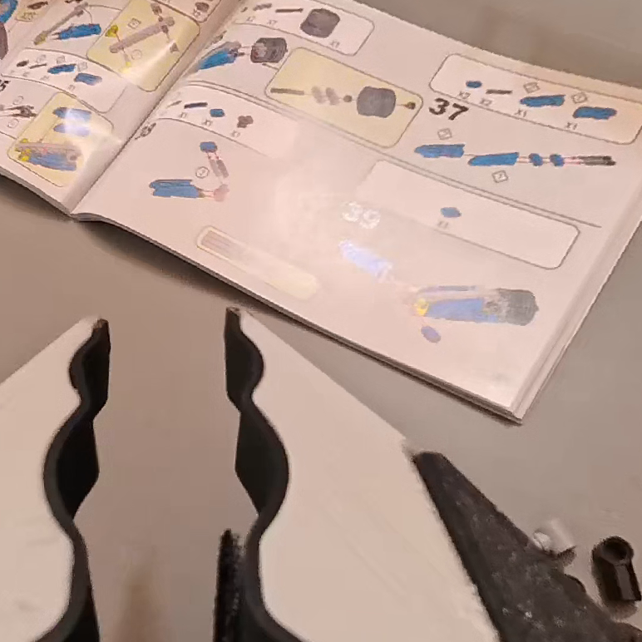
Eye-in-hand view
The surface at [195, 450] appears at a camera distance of 8.4 in.
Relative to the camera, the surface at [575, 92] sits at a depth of 10.5 in.
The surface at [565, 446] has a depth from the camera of 8.2 in.
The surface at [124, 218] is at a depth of 9.7 in.
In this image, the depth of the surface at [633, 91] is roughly 10.4 in.
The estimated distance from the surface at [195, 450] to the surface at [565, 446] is 4.3 in.
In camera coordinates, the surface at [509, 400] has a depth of 8.3 in.
